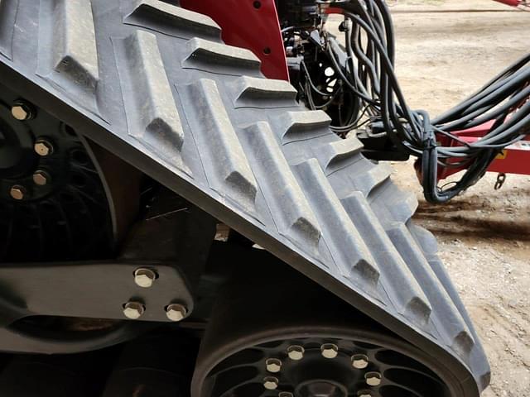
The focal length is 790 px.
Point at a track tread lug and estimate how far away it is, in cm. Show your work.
Pixel: (151, 98)
Edges: (132, 34), (171, 163)
Span in the image = sqrt((171 - 132)^2 + (163 - 34)^2) = 135 px
Real span ≈ 24.0 cm
Depth = focal length * real span / span in the image = 790 * 24.0 / 135 = 140.4 cm
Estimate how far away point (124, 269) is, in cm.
164.3
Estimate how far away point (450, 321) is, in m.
1.625
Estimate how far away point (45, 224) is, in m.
1.770
